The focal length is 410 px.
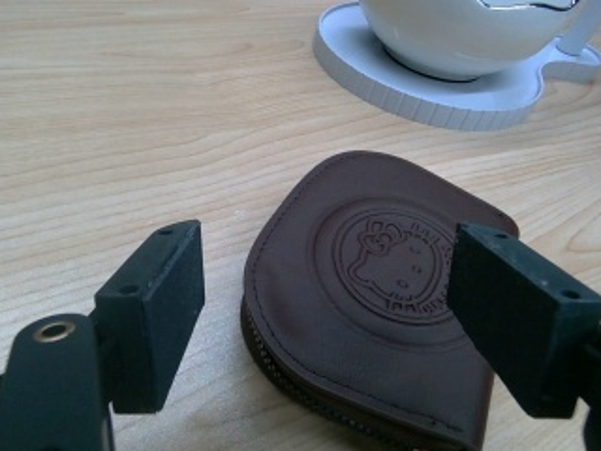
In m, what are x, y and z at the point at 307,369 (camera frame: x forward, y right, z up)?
(0.111, 0.002, -0.039)

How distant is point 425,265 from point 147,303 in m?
0.101

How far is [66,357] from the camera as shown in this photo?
0.057m

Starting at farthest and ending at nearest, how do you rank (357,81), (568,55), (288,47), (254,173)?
(568,55), (288,47), (357,81), (254,173)

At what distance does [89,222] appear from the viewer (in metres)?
0.158

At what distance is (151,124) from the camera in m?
0.206

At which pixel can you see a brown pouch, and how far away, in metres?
[369, 301], 0.128 metres

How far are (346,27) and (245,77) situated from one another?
0.101 metres

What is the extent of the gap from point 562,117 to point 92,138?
0.311 metres

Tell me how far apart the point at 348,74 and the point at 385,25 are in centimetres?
3.6

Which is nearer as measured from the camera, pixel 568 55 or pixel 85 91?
pixel 85 91

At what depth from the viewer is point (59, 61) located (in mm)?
229

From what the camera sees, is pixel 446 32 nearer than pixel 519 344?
No

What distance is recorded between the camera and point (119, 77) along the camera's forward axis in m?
0.228

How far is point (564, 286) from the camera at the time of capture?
2.77 inches

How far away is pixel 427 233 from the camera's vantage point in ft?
0.494

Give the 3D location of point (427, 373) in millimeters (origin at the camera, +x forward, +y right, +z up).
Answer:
(116, 36, -42)

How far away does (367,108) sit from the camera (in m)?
0.258
